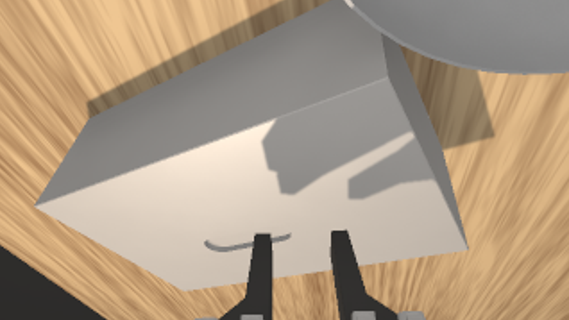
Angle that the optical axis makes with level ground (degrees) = 39
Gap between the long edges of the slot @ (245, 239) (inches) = 0.6
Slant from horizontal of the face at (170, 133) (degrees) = 90
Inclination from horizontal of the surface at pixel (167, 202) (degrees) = 0
